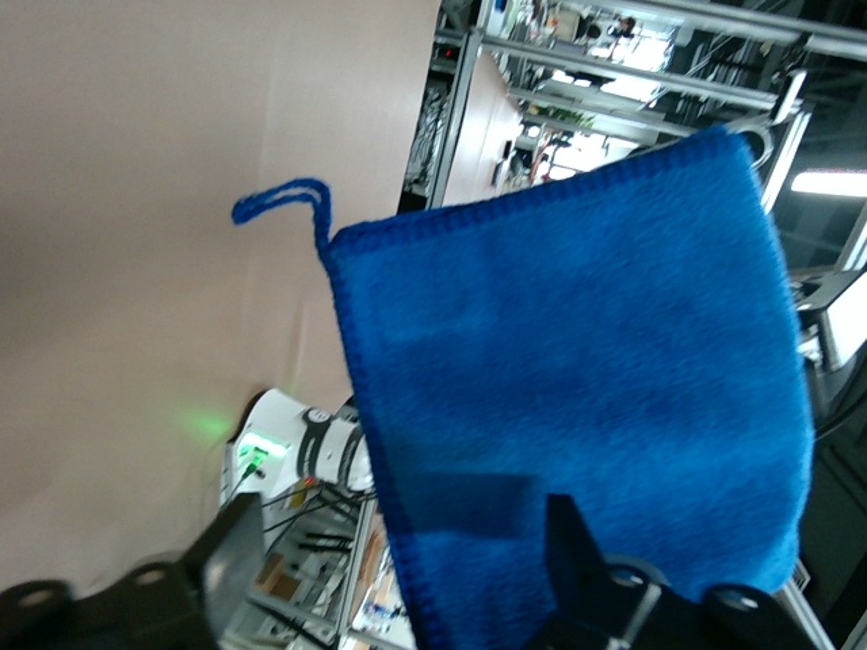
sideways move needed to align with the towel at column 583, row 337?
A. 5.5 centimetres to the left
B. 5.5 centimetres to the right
B
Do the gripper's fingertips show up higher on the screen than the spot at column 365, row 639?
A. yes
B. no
A
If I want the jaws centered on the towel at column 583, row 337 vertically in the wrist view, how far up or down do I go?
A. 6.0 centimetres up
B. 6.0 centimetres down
A
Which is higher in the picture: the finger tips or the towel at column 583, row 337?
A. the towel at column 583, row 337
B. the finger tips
A
